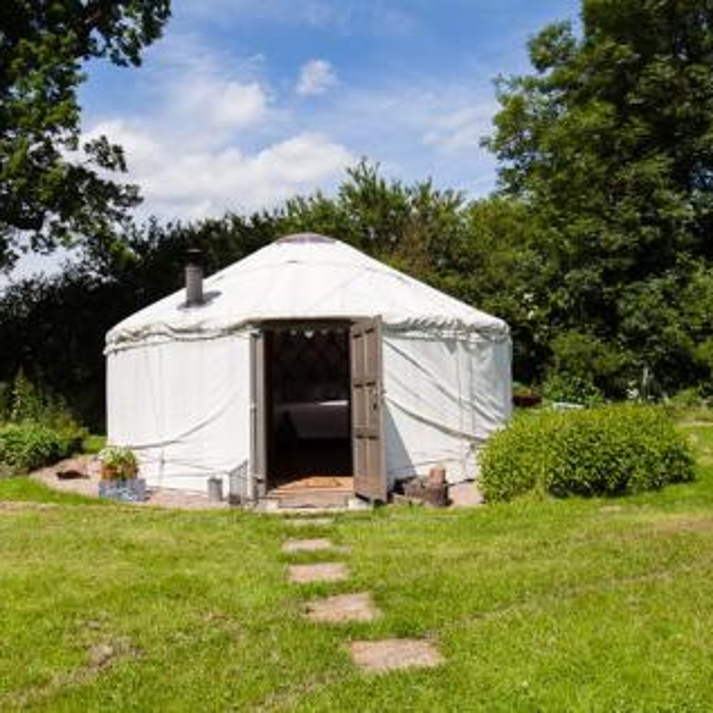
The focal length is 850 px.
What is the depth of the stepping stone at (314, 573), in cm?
481.2
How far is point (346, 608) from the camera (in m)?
4.066
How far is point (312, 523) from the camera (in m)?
6.266
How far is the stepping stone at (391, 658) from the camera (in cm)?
341.4
